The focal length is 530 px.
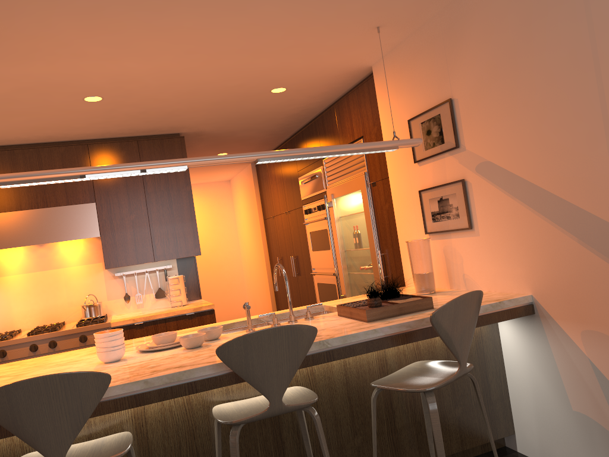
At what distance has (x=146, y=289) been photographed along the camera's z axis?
5.25 meters

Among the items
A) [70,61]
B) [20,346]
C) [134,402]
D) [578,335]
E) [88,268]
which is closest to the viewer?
[134,402]

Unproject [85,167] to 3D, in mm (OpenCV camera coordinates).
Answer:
(-1077, -300, 2591)

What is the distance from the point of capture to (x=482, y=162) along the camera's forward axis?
2.95 meters

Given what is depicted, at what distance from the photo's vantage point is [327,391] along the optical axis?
265 centimetres

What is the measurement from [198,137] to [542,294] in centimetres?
387

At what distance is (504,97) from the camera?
8.94ft

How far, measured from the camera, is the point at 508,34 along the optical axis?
264cm

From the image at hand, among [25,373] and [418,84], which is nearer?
[25,373]

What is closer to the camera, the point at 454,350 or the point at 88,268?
the point at 454,350

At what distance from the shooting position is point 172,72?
3496 mm

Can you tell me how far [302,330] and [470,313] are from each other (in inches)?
28.4

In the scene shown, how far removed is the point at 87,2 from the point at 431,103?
203 centimetres

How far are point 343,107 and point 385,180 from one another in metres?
0.91

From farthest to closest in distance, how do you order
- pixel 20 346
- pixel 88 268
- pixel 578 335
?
pixel 88 268 > pixel 20 346 > pixel 578 335

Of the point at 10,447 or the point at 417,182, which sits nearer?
the point at 10,447

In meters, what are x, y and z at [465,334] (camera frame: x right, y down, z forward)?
(0.68, 0.45, 2.23)

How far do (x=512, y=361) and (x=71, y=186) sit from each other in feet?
12.9

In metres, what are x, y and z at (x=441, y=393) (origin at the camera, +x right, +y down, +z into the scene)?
(0.74, 0.89, 2.86)

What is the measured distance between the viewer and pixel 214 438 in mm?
2452

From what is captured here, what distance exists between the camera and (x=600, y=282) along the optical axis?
2322 millimetres

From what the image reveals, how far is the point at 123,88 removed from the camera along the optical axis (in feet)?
12.0

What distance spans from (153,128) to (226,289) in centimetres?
462
